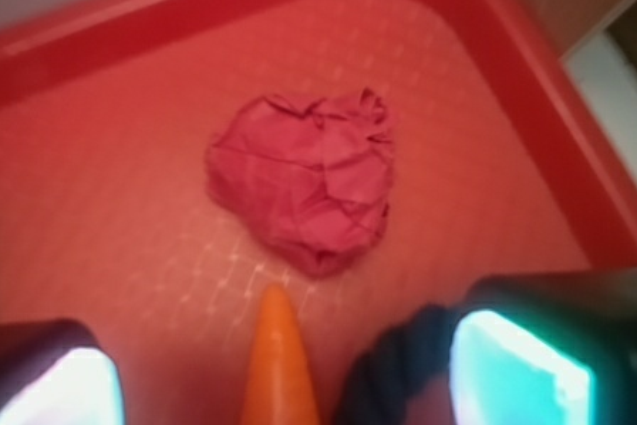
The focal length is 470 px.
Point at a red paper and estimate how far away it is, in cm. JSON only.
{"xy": [307, 174], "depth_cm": 10.7}
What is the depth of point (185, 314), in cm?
13.5
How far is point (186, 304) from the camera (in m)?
0.136
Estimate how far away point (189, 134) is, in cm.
15.2
